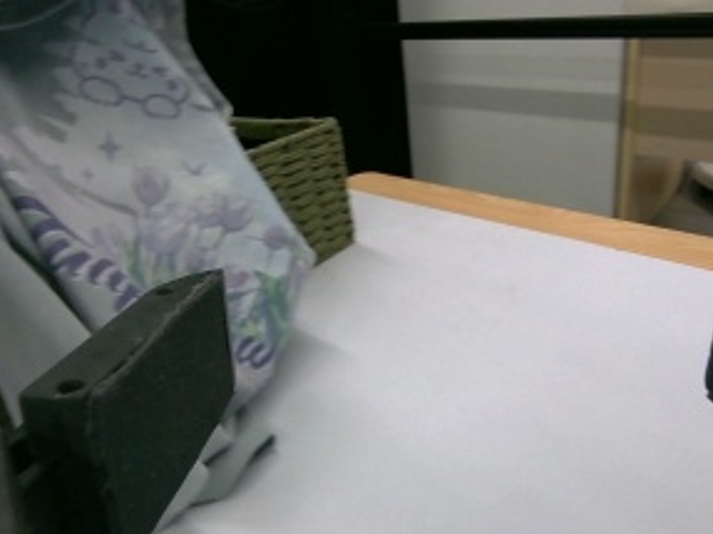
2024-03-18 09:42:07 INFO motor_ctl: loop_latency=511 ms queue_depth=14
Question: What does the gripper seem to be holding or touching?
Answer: light-coloured fabric with a floral print

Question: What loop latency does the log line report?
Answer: 511 ms

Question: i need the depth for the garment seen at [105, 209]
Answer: The depth is 0.303 m.

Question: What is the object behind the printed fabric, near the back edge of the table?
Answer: a green woven basket

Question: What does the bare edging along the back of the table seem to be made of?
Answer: Wood

